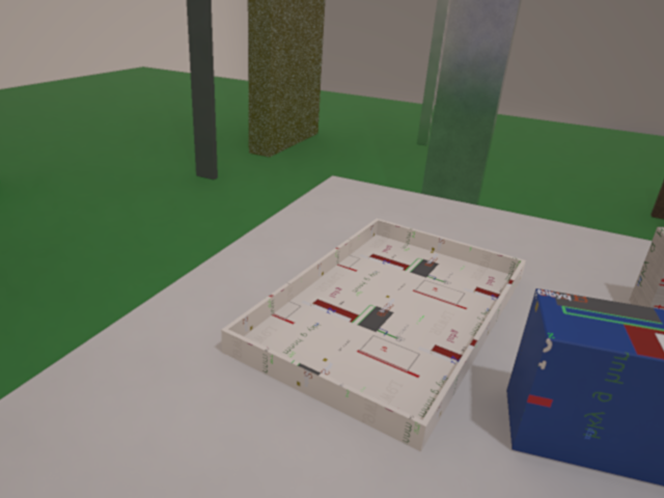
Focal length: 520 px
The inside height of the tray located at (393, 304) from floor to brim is 17 millimeters.
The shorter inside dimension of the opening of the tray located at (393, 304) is 145 millimeters.
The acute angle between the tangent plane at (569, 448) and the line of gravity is 0 deg.
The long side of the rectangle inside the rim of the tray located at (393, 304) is 239 millimeters.
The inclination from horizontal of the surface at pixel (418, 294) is 0 deg.
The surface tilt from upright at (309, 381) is 0 deg.
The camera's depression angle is 27 deg.
